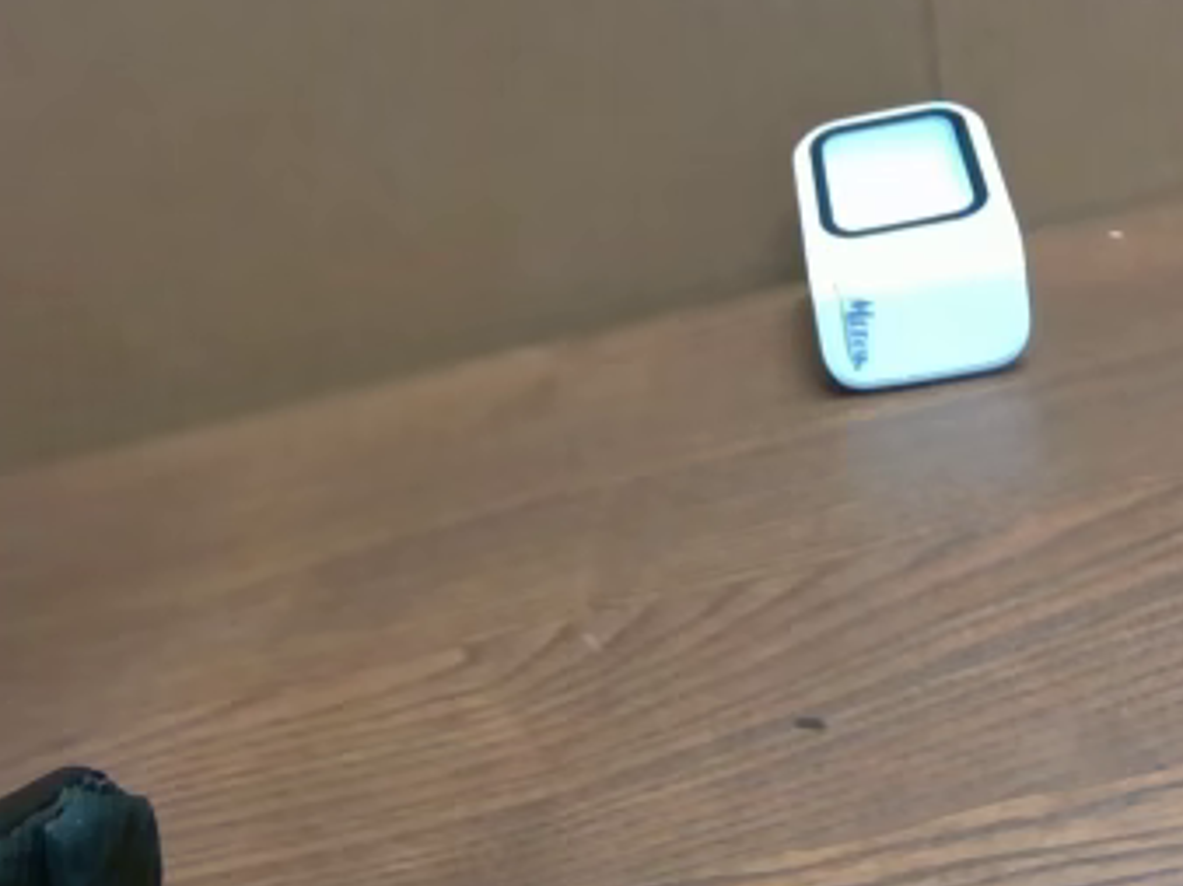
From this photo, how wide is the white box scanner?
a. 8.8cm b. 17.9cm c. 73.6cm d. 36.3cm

a

